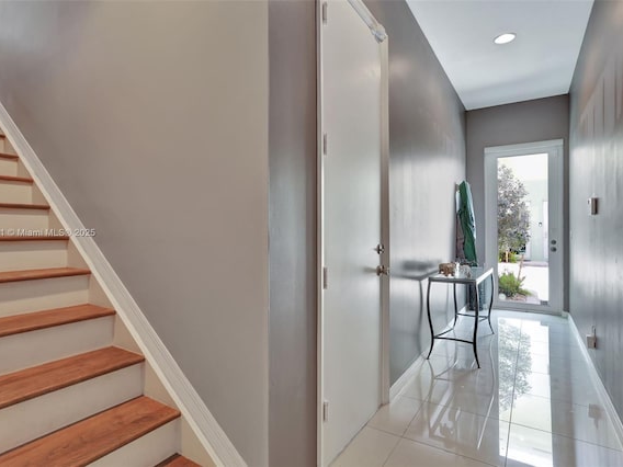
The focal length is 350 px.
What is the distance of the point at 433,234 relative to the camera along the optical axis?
3.76 metres

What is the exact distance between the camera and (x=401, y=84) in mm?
2908

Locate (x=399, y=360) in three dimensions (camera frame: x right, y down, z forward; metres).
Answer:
(0.67, 0.96, 2.68)

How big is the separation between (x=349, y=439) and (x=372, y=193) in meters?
1.45

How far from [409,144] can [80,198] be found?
8.24ft

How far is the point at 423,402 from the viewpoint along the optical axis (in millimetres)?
2405

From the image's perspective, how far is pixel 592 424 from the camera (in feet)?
6.95

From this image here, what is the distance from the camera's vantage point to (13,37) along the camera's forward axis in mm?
2609

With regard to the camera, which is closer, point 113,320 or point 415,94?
point 113,320

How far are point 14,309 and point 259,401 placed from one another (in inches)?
51.1

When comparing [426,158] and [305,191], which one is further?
[426,158]

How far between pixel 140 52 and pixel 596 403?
351 cm

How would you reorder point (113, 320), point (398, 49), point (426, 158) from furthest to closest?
point (426, 158) > point (398, 49) > point (113, 320)

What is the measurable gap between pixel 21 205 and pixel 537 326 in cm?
521

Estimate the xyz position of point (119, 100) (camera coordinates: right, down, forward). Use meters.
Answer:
(-1.06, -0.73, 1.92)

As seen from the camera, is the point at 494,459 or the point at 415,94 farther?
the point at 415,94

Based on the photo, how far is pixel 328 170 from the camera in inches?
69.1

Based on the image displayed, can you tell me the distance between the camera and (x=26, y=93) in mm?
2507

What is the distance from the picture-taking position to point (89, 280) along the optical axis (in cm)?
193

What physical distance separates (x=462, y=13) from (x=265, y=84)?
271 centimetres

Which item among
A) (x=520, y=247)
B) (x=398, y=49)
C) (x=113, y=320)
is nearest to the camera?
(x=113, y=320)

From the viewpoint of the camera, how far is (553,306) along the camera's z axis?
4.96 meters

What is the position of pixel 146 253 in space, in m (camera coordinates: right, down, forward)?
(-0.82, 0.10, 1.72)
